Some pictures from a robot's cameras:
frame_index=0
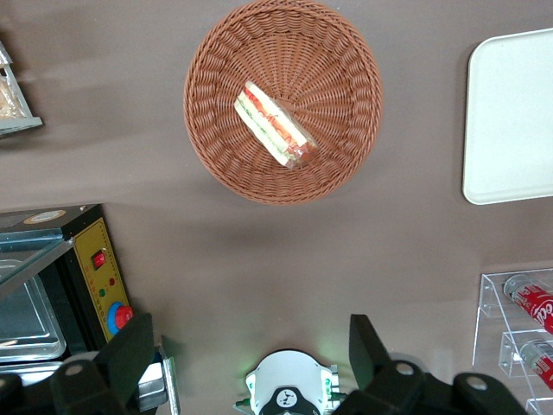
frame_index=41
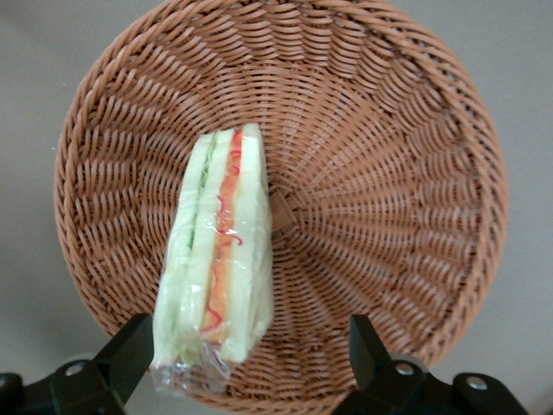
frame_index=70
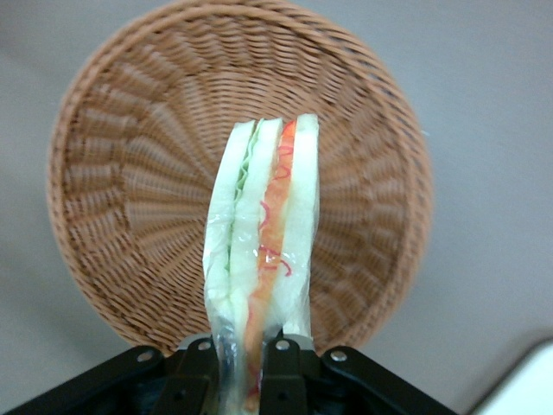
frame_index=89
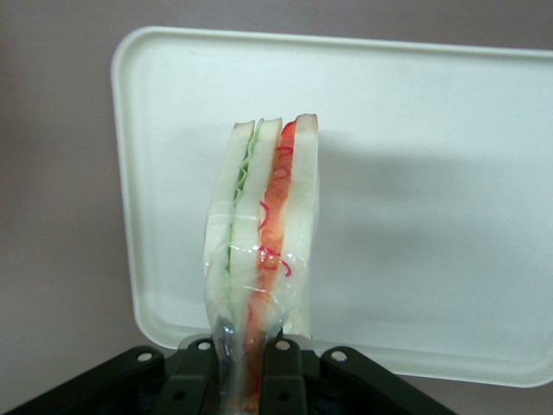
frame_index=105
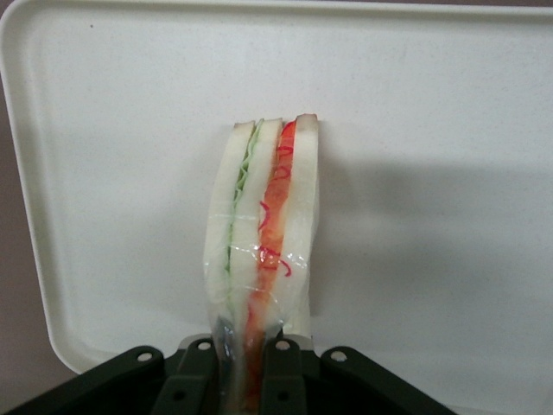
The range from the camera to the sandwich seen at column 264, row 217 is 149 millimetres.
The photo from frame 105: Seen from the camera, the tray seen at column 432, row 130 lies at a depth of 187 millimetres.
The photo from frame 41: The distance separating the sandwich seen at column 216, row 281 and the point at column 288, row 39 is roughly 159 millimetres.
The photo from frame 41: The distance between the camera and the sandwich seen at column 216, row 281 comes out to 171 millimetres.
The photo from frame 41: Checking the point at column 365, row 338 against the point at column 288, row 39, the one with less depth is the point at column 365, row 338.
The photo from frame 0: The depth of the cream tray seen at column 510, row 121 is 543 millimetres.
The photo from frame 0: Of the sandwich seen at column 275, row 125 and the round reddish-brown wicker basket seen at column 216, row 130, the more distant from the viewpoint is the round reddish-brown wicker basket.
